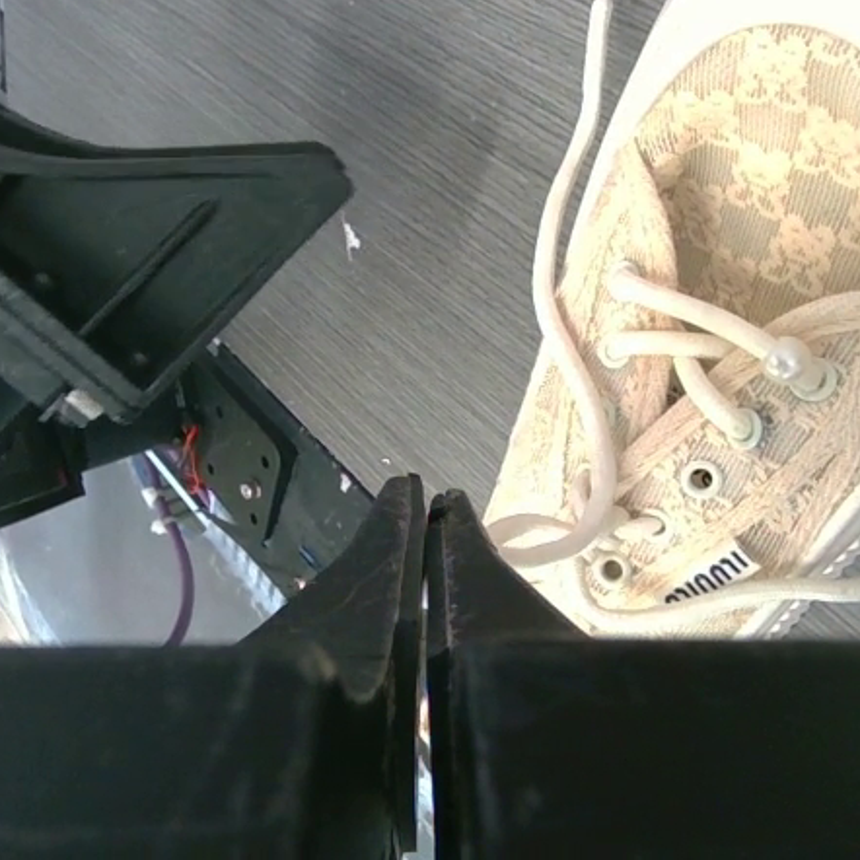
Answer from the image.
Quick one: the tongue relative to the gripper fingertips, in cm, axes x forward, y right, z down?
(3.3, 4.3, -5.5)

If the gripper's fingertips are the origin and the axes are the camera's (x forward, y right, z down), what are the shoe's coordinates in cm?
(1.5, 8.2, -5.4)

